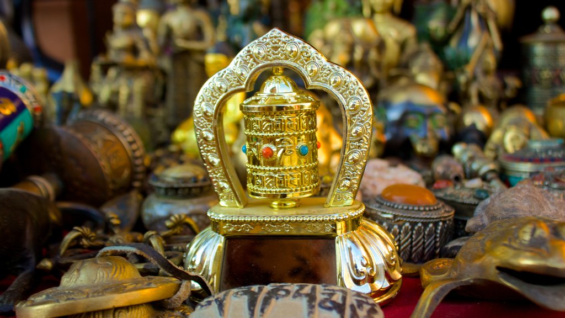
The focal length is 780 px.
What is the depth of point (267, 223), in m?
0.384
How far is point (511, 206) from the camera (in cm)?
40.3
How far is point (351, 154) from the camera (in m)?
0.388
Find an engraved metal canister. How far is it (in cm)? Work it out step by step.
Position in the image: (281, 142)
Edge pixels: (277, 67), (284, 206)
Span in pixels = √((284 - 277)² + (206 - 67)²) = 139 px
Real span ≈ 6.9 cm
Depth = focal length · real span / span in pixels = 780 · 6.9 / 139 = 38.7 cm
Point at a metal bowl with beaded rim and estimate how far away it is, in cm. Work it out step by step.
Position in the image: (413, 221)
Edge pixels: (380, 195), (443, 244)
Span in pixels = √((443 - 380)² + (244 - 195)²) = 80 px
Real span ≈ 4.4 cm
Depth = focal length · real span / span in pixels = 780 · 4.4 / 80 = 42.9 cm
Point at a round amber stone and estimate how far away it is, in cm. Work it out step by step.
Position in the image: (408, 195)
Edge pixels: (382, 191), (437, 199)
Span in pixels = √((437 - 382)² + (199 - 191)²) = 56 px
Real span ≈ 3.1 cm
Depth = focal length · real span / span in pixels = 780 · 3.1 / 56 = 43.2 cm
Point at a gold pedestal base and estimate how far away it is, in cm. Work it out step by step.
Position in the image: (297, 248)
Edge pixels: (191, 243), (398, 256)
Span in pixels = √((398 - 191)² + (256 - 243)²) = 207 px
Real span ≈ 10.2 cm
Depth = focal length · real span / span in pixels = 780 · 10.2 / 207 = 38.4 cm
